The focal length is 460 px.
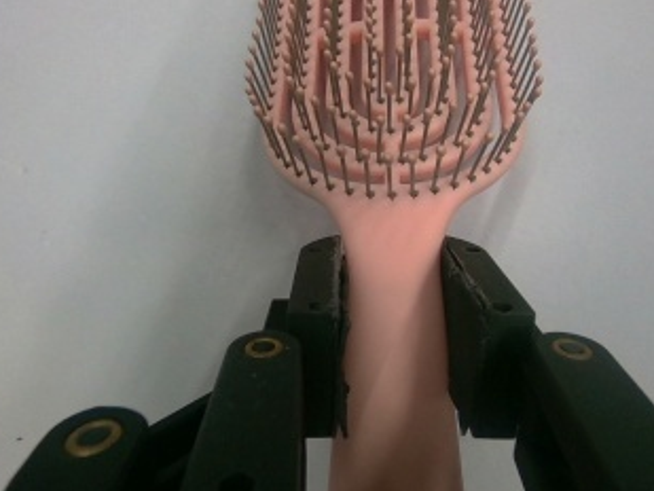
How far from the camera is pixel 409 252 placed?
93 mm

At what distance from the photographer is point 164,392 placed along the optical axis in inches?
5.53

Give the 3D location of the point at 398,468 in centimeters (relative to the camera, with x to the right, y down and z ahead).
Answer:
(1.3, 4.1, 8.4)

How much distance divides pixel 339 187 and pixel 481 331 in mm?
40

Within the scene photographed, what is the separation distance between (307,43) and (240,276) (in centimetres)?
7.3

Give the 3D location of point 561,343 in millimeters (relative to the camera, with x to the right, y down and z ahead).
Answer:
(37, 16, 71)

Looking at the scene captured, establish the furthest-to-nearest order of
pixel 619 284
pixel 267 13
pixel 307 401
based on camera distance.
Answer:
pixel 619 284 → pixel 267 13 → pixel 307 401

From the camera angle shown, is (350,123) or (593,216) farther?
(593,216)

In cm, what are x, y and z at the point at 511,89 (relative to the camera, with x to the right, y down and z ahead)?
(3.8, -3.2, 9.2)

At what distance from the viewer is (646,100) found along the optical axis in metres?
0.139

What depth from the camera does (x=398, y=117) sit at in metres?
0.093

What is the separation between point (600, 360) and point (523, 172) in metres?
0.086

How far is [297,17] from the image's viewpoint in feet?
0.333

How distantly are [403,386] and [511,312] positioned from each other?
0.028 meters

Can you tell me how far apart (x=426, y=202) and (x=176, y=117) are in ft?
0.323

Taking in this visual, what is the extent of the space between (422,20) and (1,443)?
0.168m

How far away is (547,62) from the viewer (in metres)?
0.144

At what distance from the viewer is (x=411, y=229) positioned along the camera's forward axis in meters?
0.093

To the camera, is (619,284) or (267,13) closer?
(267,13)

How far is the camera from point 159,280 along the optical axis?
146mm

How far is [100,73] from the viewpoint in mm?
160

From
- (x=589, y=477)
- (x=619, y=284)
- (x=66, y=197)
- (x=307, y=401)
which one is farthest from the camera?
(x=66, y=197)
